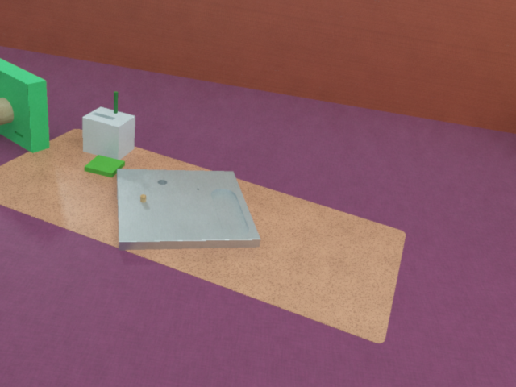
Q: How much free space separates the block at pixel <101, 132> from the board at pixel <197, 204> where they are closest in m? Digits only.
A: 0.06
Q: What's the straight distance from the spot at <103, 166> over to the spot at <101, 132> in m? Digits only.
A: 0.07
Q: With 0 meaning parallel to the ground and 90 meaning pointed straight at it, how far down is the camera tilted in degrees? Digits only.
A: 30
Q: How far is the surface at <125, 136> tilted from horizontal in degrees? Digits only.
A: 90
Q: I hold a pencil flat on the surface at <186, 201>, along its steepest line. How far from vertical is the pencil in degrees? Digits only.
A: 90
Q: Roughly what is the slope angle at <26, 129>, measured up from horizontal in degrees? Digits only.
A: 90
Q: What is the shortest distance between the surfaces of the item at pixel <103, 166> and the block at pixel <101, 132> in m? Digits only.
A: 0.01
